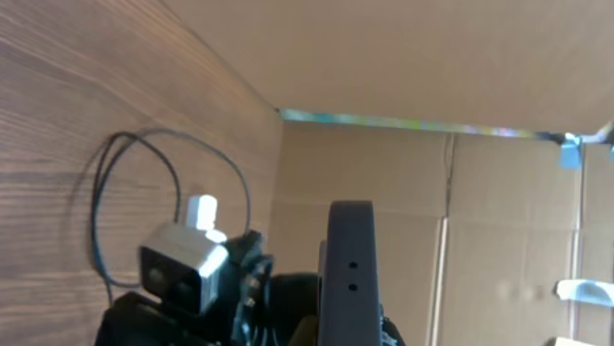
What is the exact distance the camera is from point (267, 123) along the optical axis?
107.5cm

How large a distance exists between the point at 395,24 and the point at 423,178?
525 millimetres

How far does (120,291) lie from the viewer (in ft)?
2.013

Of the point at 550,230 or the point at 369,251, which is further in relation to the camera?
the point at 550,230

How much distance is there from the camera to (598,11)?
507mm

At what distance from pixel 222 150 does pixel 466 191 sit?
1.896 ft

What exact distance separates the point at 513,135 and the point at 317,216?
527 millimetres

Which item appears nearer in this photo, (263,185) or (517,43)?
(517,43)

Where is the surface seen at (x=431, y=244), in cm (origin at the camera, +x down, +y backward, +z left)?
(17.3, -103.4, -30.3)

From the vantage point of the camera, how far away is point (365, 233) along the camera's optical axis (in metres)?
0.101

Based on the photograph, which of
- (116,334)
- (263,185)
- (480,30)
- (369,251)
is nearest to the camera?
(369,251)

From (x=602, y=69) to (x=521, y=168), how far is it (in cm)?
39.1

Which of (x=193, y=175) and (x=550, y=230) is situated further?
(x=550, y=230)

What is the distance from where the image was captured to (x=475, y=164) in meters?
1.033

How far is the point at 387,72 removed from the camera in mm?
780

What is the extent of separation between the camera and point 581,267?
0.931 metres

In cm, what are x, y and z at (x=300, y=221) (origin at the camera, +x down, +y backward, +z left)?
(12.5, -113.1, 1.2)

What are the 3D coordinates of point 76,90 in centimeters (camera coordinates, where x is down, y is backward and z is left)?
(-9.1, -51.8, 25.5)

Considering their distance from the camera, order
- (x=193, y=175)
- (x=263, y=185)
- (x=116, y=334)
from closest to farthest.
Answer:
1. (x=116, y=334)
2. (x=193, y=175)
3. (x=263, y=185)

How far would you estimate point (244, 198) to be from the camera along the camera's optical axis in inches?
38.44

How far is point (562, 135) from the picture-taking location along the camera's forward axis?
983 mm

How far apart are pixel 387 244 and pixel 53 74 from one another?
788 millimetres

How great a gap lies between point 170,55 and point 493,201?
2.515 feet
